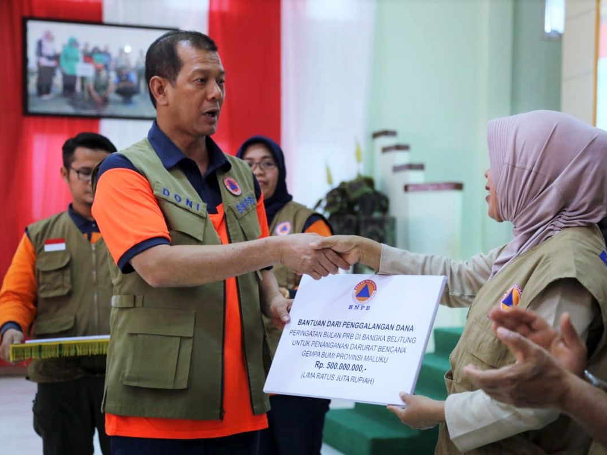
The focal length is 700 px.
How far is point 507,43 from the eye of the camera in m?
7.73

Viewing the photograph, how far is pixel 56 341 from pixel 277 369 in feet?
3.63

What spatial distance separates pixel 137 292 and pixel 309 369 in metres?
0.45

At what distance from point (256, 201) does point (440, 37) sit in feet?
21.0

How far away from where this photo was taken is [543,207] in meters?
1.49

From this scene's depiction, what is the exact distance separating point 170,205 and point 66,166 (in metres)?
1.59

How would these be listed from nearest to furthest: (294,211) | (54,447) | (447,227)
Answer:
(54,447) < (294,211) < (447,227)

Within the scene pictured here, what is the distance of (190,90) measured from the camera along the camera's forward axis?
178 centimetres

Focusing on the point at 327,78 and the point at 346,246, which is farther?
the point at 327,78

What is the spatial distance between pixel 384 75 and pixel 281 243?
6225 millimetres

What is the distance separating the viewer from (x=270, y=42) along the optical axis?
23.7 feet

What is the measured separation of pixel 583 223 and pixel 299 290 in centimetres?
74

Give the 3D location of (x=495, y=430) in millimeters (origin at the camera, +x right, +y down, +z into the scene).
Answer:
(372, 393, 1340)

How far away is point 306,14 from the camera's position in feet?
24.0

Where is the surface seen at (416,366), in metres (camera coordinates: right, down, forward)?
(0.24, 0.30, 1.50)

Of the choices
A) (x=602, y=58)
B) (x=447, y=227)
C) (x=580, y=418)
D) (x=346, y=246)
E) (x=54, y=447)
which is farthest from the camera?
(x=447, y=227)

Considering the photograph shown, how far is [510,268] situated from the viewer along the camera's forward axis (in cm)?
152

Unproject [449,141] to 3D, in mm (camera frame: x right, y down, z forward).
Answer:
(1636, -968, 7794)

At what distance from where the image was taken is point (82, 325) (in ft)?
9.30

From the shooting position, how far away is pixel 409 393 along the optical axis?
4.86ft

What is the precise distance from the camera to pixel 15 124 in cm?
657

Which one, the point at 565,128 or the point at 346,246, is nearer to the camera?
the point at 565,128

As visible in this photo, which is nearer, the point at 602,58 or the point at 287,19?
the point at 602,58
